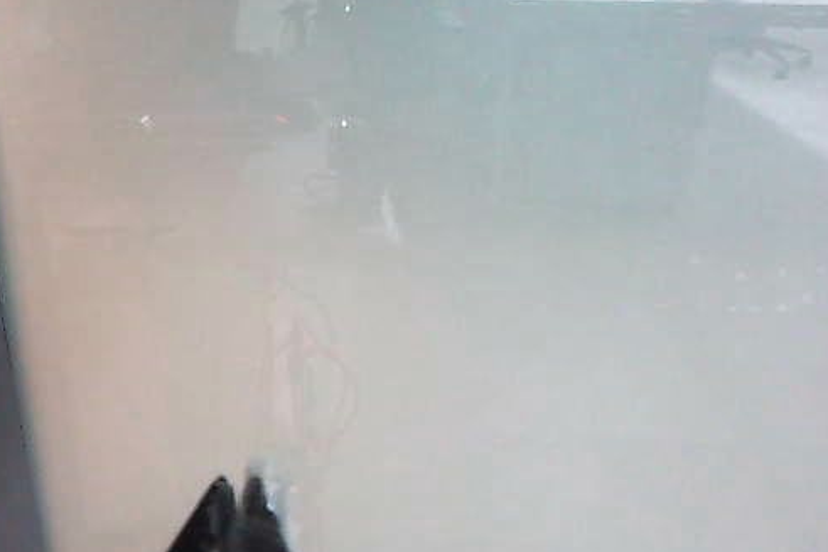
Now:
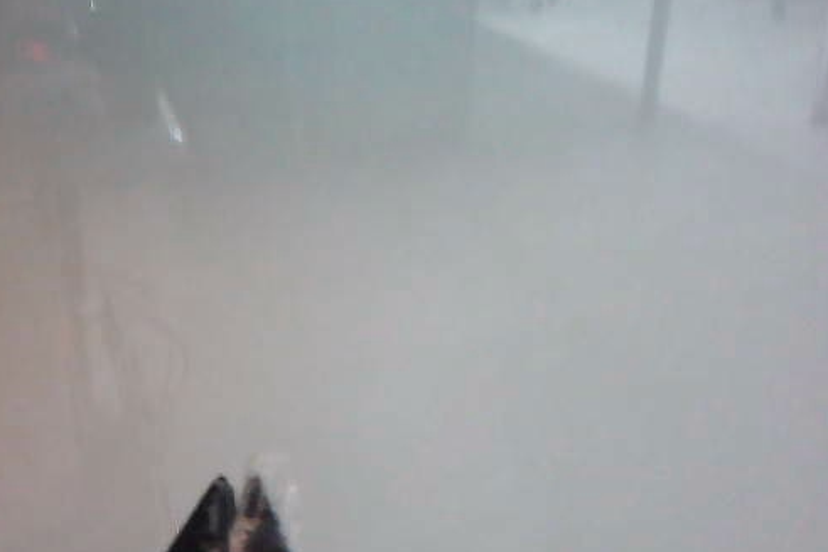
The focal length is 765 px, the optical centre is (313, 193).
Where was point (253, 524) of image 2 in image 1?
on the gripper
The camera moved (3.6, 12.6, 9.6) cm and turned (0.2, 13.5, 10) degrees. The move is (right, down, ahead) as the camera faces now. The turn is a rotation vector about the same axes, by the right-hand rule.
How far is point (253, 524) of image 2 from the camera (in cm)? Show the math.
Match in image 1: it moves with the camera, so can't triangulate
Depth ≈ 8.7 cm
